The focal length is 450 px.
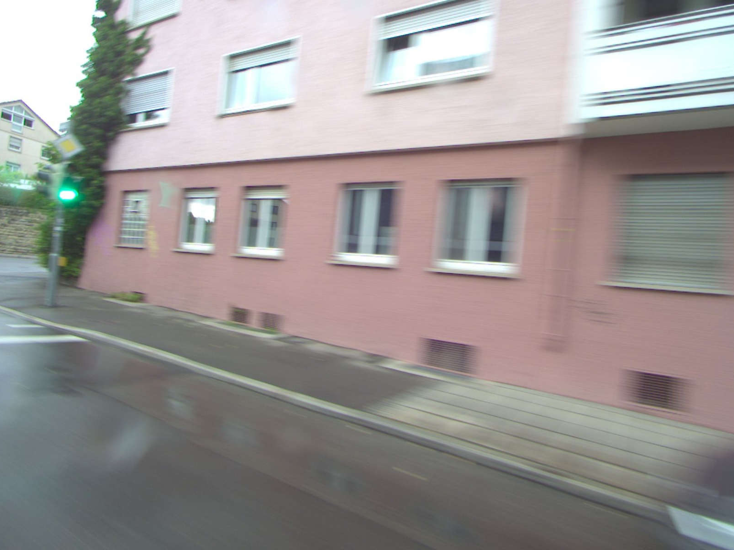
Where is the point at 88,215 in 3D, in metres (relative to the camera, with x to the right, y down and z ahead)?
(-7.98, -1.65, 13.33)

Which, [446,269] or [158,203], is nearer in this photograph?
[446,269]

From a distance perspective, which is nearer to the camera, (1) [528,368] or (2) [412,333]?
(1) [528,368]

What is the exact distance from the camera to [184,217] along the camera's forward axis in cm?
1170

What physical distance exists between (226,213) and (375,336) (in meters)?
4.83

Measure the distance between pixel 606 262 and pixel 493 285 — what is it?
5.47 feet

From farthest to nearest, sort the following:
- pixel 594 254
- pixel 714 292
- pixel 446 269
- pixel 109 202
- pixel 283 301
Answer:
pixel 109 202 → pixel 283 301 → pixel 446 269 → pixel 594 254 → pixel 714 292

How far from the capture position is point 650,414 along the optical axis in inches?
233

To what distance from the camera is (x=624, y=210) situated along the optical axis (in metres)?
6.37

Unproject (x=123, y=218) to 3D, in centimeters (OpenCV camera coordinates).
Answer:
(-689, -153, 1311)

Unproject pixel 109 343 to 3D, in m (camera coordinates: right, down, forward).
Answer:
(-4.22, 1.09, 7.57)

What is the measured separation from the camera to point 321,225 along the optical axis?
9.16 meters

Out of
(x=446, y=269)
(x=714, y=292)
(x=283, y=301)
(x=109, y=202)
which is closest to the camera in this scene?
(x=714, y=292)

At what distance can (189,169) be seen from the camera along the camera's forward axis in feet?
37.7

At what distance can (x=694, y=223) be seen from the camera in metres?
5.94

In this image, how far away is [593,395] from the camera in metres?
6.30

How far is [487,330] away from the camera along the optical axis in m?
7.20

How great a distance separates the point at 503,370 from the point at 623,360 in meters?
1.68

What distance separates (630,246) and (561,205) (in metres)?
1.11

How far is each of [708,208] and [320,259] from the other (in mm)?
6380

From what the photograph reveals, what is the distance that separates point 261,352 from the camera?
7.68 meters

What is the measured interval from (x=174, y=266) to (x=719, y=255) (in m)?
11.1
